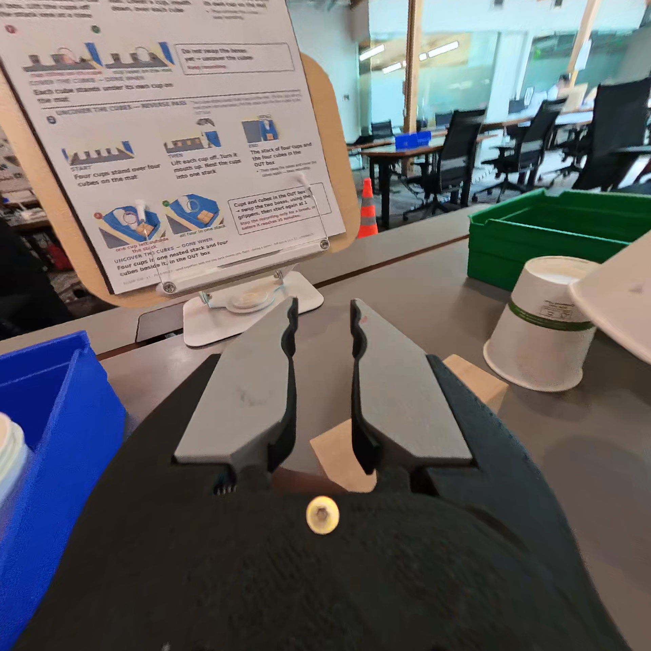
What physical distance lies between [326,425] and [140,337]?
1.135 ft

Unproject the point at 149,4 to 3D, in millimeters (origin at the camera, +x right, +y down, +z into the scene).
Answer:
(-175, -318, 271)

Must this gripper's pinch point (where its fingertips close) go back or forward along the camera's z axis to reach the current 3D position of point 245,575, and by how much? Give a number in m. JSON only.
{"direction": "back", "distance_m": 0.110}

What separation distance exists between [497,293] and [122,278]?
0.498 metres

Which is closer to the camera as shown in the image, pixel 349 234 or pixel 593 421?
pixel 593 421

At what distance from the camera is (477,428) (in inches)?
2.75

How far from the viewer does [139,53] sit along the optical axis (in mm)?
271

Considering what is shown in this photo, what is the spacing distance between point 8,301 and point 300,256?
173.4 centimetres

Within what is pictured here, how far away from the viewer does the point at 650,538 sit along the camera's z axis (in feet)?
0.567

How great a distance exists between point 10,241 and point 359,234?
1853 mm

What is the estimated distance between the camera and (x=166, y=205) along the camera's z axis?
0.297m

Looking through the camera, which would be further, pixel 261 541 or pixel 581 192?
pixel 581 192

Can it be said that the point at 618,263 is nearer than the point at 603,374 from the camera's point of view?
Yes

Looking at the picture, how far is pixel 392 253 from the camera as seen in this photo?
0.591 metres

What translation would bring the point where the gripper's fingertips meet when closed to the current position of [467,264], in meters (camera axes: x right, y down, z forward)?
(0.266, -0.099, 0.359)

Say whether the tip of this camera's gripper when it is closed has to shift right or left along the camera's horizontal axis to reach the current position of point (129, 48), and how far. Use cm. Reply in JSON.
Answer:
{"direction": "left", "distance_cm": 19.2}

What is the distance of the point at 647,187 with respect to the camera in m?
1.653

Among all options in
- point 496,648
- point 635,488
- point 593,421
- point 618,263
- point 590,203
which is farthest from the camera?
point 590,203

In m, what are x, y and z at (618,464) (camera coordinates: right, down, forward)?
(0.225, 0.107, 0.209)

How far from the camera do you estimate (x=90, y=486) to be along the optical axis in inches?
7.65

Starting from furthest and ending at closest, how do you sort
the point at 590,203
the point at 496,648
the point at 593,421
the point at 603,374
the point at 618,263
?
the point at 590,203, the point at 603,374, the point at 593,421, the point at 618,263, the point at 496,648

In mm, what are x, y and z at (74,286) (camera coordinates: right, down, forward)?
(-2399, -374, 2610)

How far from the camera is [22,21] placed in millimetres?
238

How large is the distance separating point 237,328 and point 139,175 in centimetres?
21.6

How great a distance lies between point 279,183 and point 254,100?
0.090 metres

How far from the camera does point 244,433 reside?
0.224ft

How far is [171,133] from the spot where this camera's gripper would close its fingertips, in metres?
0.285
